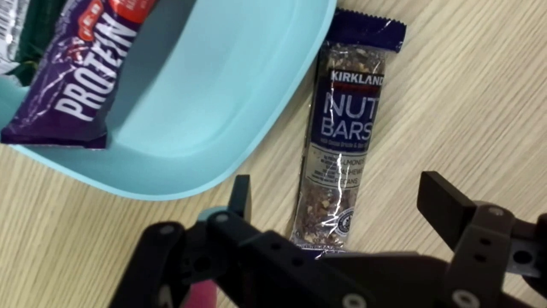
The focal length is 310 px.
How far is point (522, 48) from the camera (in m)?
0.183
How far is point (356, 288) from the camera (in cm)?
7.2
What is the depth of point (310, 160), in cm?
19.2
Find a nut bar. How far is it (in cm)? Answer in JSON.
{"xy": [363, 35], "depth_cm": 16.7}
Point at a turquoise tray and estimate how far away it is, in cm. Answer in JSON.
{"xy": [211, 77], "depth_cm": 18.2}
